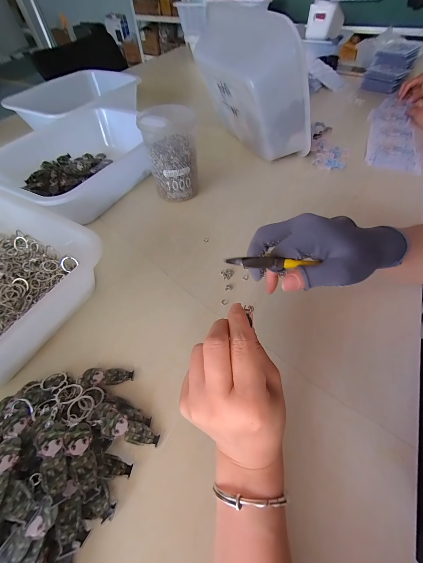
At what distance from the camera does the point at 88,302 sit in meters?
0.326

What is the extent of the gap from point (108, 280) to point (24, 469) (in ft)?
0.749

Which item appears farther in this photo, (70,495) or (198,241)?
(198,241)

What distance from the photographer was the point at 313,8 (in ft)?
2.779

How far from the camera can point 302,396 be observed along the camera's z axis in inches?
9.79

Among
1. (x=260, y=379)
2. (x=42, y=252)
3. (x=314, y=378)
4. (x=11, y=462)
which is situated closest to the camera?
(x=260, y=379)

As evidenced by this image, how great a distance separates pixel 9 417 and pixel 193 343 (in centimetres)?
19.9

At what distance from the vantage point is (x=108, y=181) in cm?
40.2

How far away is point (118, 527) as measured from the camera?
0.634 ft

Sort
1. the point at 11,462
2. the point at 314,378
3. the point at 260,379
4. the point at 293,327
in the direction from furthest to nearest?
1. the point at 293,327
2. the point at 314,378
3. the point at 11,462
4. the point at 260,379

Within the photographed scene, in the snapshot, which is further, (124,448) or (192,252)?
(192,252)

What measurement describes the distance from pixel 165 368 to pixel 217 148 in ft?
2.294

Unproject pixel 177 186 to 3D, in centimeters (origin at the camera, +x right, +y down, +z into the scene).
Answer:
(-6.5, -18.1, 41.8)

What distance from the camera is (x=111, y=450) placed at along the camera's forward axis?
21.8cm

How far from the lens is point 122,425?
22.4 centimetres

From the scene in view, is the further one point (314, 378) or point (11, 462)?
point (314, 378)

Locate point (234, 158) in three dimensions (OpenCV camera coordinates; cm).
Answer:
(7.4, -40.2, 71.5)

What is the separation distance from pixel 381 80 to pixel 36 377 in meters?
1.288

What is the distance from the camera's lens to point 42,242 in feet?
1.172

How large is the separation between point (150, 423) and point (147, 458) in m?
0.029

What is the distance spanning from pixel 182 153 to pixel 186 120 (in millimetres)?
58

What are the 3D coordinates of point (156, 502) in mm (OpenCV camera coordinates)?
(-50, 202, 200)

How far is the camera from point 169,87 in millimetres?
1153
